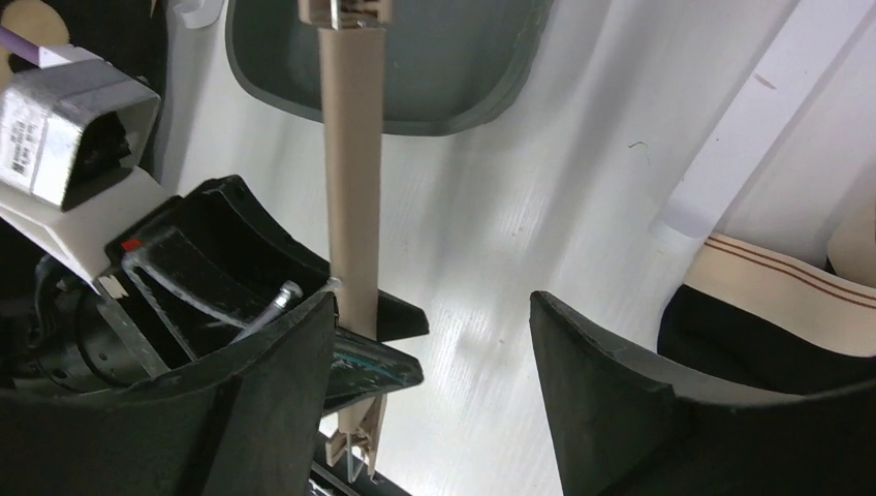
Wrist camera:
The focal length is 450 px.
### Work out how far the gripper fingertips are from the black fabric at column 719, row 340. Answer in inches.
7.3in

